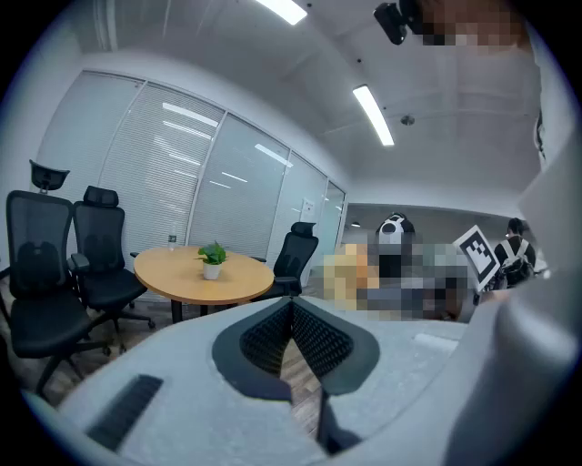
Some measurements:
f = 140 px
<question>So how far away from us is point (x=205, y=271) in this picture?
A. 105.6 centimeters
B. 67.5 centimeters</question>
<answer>B</answer>
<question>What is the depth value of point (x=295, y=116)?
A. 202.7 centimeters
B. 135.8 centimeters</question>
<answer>A</answer>
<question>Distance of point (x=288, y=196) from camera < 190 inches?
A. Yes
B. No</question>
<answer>A</answer>
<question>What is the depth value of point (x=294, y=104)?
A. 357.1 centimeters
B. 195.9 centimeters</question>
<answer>B</answer>
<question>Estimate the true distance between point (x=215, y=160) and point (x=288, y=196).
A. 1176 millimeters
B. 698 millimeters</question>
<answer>A</answer>
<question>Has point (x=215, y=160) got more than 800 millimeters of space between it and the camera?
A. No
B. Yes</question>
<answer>B</answer>
